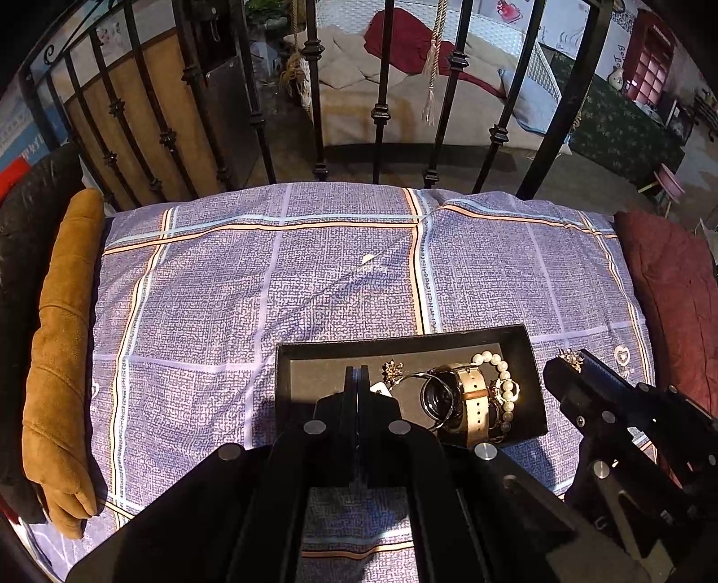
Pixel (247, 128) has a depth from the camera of 95.0 centimetres.
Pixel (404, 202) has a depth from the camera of 31.3 centimetres.
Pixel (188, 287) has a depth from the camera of 24.6 centimetres.
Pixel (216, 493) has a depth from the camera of 5.0 centimetres.
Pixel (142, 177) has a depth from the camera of 49.2 centimetres.
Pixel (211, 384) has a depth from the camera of 20.5 centimetres.
